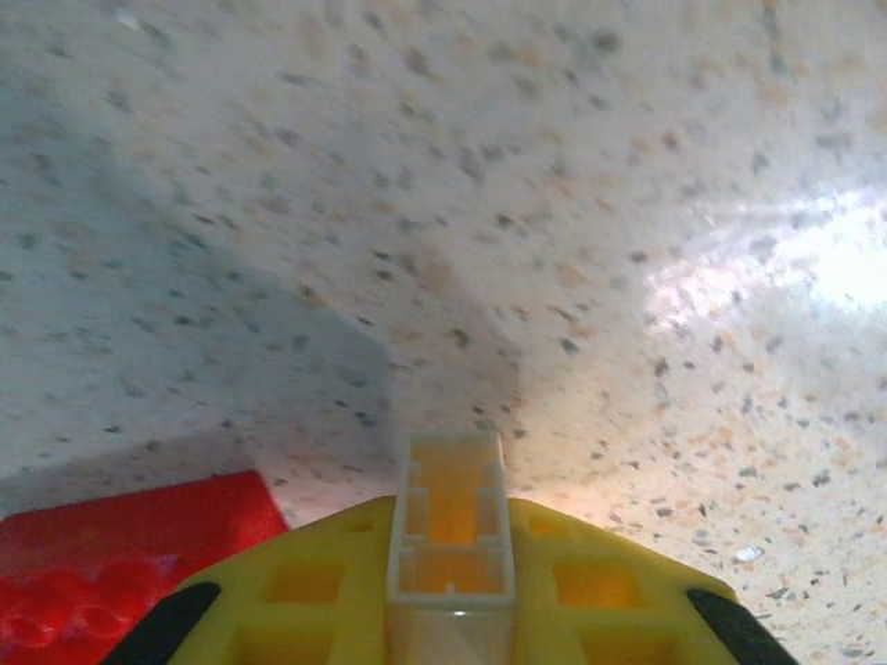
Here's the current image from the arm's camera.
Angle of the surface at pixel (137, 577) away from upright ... 54°
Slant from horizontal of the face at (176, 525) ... 90°
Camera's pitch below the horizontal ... 62°
